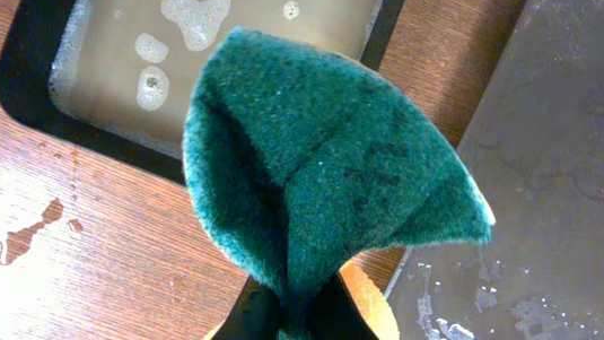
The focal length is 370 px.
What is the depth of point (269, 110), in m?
0.080
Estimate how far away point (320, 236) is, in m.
0.077
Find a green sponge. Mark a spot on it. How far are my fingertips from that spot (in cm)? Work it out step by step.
Where the fingertips would meet: at (294, 267), depth ≈ 9.5 cm
Green sponge: at (326, 175), depth ≈ 7.9 cm
Forward = object depth - fingertip depth = 7.9 - 9.5 = -1.6 cm
Right of the fingertips ≈ 0.7 cm
Down from the fingertips ≈ -2.6 cm
Total distance = √(forward² + right² + down²) = √((-1.6)² + 0.7² + (-2.6)²) = 3.1 cm
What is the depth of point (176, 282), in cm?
23.3
